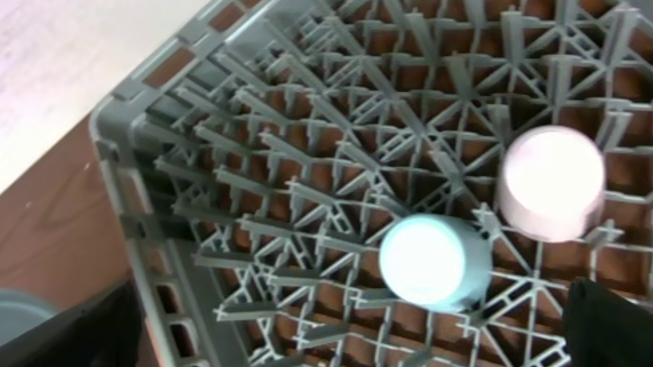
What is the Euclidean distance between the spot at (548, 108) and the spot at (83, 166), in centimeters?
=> 57.8 centimeters
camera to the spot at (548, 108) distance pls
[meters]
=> 0.347 meters
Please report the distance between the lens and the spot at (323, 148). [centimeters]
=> 44.3 centimeters
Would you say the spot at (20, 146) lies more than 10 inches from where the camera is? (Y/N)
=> Y
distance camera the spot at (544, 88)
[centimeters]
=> 35.6 centimeters
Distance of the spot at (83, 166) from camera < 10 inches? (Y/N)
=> N
